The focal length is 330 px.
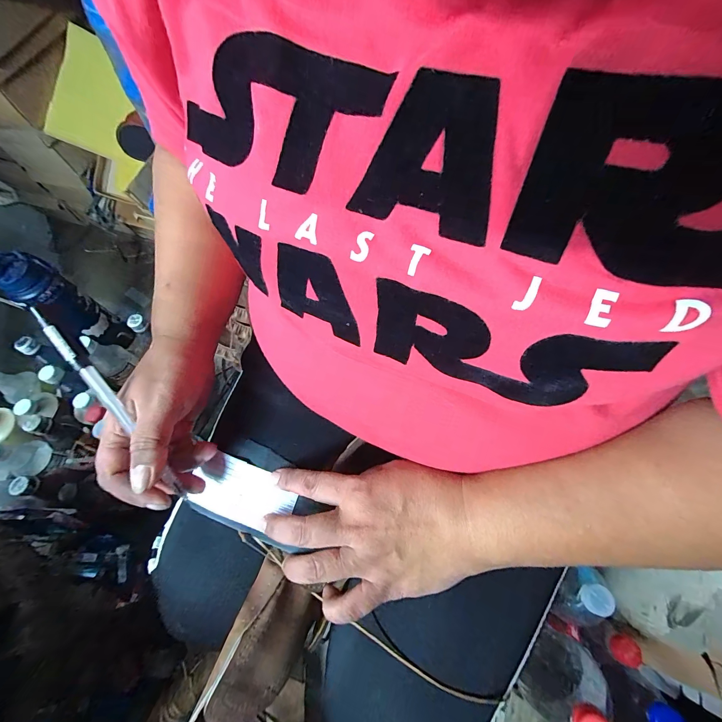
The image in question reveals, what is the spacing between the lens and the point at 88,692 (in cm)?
45.9

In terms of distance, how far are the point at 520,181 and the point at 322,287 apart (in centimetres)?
9.2

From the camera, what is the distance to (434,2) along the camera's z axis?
0.107 m

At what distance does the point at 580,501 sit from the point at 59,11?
1.158 meters

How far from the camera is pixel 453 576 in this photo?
8.42 inches

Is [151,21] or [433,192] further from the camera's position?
[151,21]

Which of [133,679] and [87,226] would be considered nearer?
[133,679]

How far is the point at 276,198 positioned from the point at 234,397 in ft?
0.805

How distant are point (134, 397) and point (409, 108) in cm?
24.4

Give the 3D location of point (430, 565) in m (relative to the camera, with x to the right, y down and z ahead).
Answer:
(0.045, 0.133, 0.214)

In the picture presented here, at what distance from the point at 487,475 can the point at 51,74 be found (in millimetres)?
1088

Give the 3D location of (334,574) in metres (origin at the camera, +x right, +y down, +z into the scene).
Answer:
(-0.017, 0.137, 0.211)

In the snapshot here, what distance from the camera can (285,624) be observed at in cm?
24.1

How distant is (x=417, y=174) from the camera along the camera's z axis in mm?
126

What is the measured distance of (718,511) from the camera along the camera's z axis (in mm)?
161

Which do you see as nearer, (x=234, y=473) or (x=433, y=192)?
(x=433, y=192)

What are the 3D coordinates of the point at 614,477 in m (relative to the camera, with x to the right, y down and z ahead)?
(0.143, 0.066, 0.186)

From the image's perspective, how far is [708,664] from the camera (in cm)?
36.8

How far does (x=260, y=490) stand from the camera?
271mm

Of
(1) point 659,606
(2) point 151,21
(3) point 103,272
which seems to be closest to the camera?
(2) point 151,21

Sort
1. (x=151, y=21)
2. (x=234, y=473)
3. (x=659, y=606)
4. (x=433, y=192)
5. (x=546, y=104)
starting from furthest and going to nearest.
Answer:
(x=659, y=606) > (x=234, y=473) > (x=151, y=21) > (x=433, y=192) > (x=546, y=104)

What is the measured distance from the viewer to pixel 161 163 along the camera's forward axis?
0.285 m
